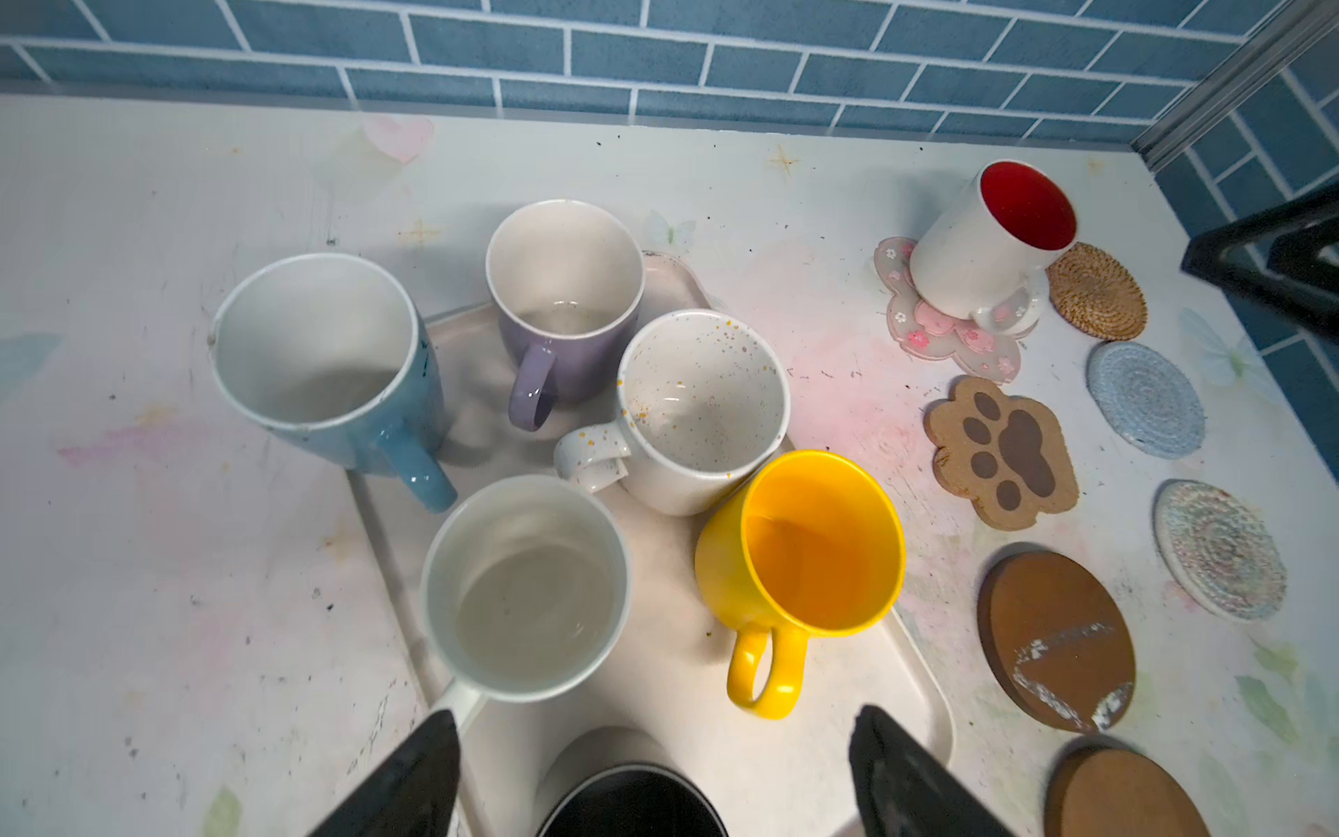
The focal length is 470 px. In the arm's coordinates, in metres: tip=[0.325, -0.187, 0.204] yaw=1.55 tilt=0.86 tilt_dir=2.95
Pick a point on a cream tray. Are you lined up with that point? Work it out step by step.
Cream tray: at (932, 688)
Where the gripper would land if lowered straight down: (589, 668)
Gap right in the picture ~ 0.214 m
Gap up in the picture ~ -0.014 m
Picture right, in the arm's axes = (cos(yaw), sin(yaw)) = (cos(1.55), sin(1.55)) = (0.021, 1.000)
Picture up, in the arm's axes = (-sin(yaw), cos(yaw)) = (-1.000, 0.021)
Move = gap right * picture right + gap up * picture up = 0.214 * (0.021, 1.000) + (-0.014) * (-1.000, 0.021) = (0.018, 0.214) m
Target = tip + move = (0.325, -0.187) + (0.018, 0.214) = (0.343, 0.027) m
Distance to move = sqrt(0.018**2 + 0.214**2) = 0.215 m
Lined up (within 0.02 m)? 0.215 >= 0.02, so no
